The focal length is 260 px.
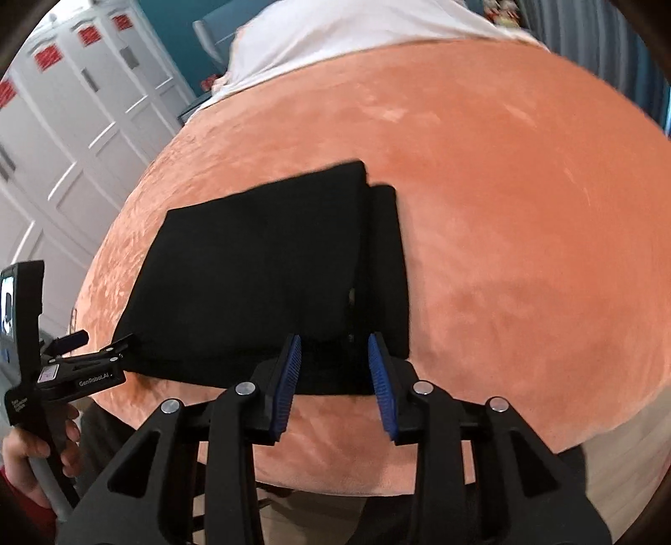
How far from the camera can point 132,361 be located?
20.3 centimetres

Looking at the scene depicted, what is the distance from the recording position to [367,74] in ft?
1.70

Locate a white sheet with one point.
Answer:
(335,33)

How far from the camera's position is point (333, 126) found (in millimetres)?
379

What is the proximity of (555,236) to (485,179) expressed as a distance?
0.315ft

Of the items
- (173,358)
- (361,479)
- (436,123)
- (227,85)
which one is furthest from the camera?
(227,85)

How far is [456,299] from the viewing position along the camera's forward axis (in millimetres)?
178

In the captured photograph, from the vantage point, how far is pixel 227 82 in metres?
1.09

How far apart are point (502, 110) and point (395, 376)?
0.44 meters

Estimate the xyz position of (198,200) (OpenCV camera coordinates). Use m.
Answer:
(-0.234, -0.126, 0.393)

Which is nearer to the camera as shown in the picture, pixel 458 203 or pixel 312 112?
pixel 458 203

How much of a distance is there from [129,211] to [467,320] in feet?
2.62

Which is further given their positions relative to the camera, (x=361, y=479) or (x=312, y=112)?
(x=312, y=112)

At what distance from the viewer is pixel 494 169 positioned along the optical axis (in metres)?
0.23

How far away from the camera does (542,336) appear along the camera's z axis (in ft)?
0.45

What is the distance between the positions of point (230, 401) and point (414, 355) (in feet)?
0.43

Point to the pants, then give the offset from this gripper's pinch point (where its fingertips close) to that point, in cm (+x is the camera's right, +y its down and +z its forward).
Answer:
(260, 276), offset (-5.6, -3.4, 6.1)

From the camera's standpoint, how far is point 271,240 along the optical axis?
0.674 feet

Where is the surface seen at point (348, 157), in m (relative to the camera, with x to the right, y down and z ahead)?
(0.019, -0.151, 0.313)
